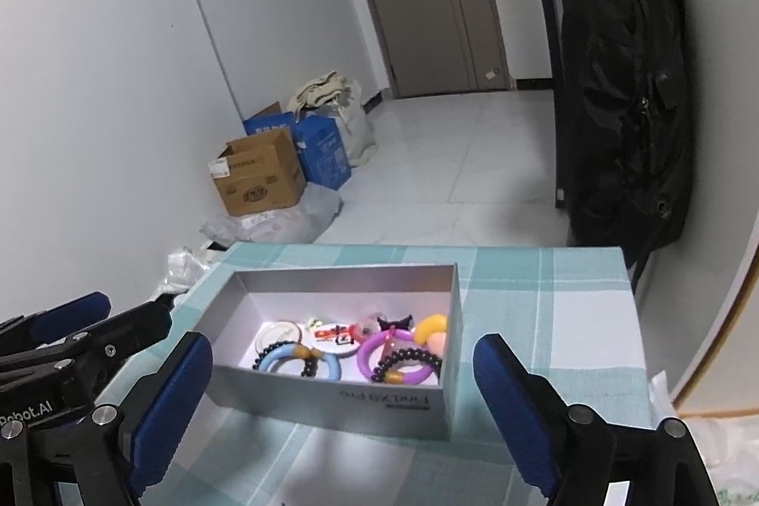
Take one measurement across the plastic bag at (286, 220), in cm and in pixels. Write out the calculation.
True span ≈ 43.9 cm
Edge pixels: (221, 244), (341, 201)
Span in pixels = √((341 − 221)² + (244 − 201)²) = 127 px
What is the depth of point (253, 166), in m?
1.134
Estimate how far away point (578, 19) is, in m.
0.308
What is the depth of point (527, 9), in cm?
172.0
